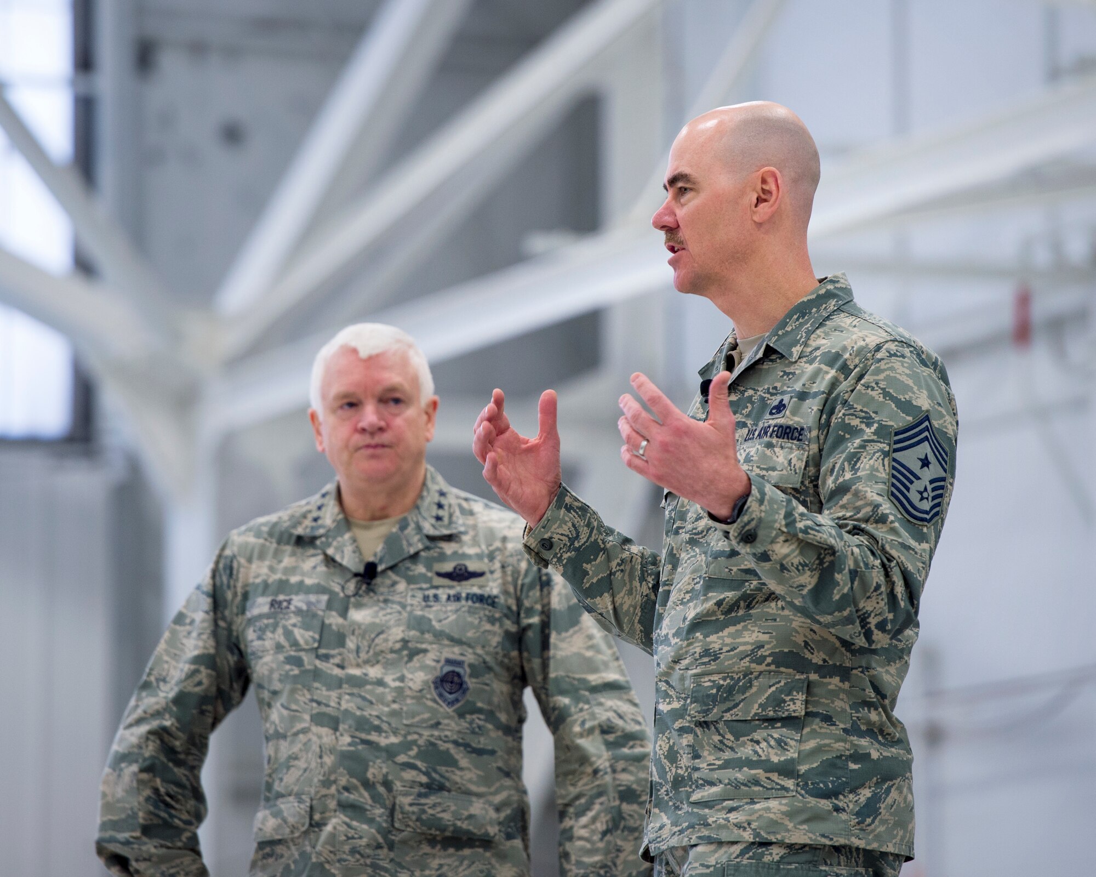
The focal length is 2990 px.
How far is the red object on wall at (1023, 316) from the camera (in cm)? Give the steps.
Endpoints: (1021, 284), (1021, 348)
Real size ≈ 29.1 cm
Apparent size = 348 - 284 = 64 px
Distance from the camera = focal length * real size / apparent size = 2990 * 29.1 / 64 = 1359.5 cm
